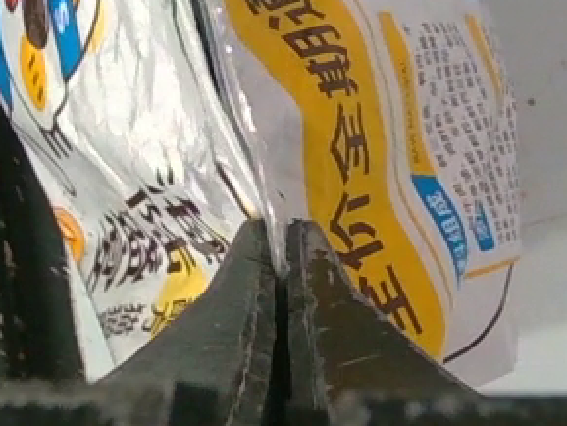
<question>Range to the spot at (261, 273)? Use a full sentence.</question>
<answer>The image puts the spot at (261, 273) at a depth of 0.115 m.</answer>
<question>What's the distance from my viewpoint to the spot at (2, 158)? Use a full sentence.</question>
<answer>The estimated depth of the spot at (2, 158) from the camera is 0.402 m.</answer>
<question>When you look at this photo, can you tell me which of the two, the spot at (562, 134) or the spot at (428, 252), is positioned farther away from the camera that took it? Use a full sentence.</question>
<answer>In this photo, of the spot at (562, 134) and the spot at (428, 252), the more distant one is the spot at (562, 134).</answer>
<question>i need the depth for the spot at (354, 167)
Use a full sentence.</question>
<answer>The distance from the camera to the spot at (354, 167) is 0.173 m.</answer>
